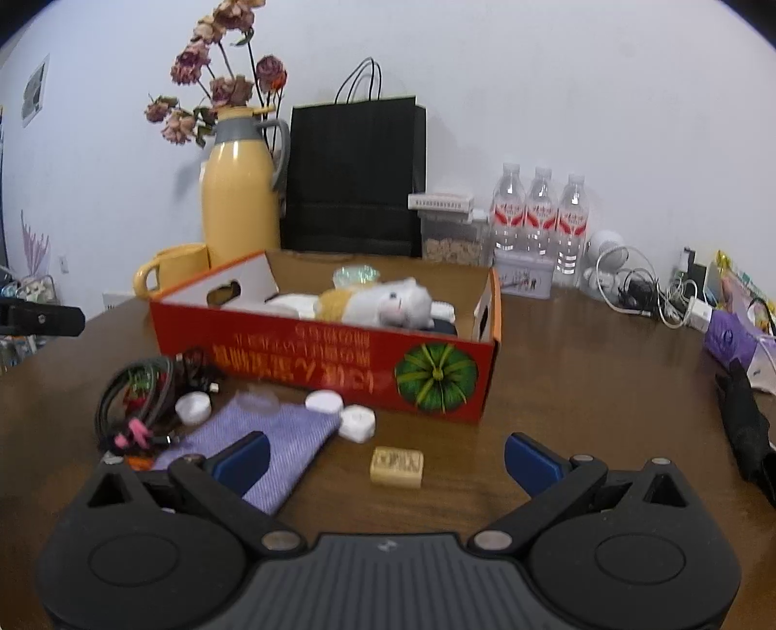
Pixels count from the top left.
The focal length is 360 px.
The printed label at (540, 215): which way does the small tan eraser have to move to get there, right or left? right
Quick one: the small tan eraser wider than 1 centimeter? yes
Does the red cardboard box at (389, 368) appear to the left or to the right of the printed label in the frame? left
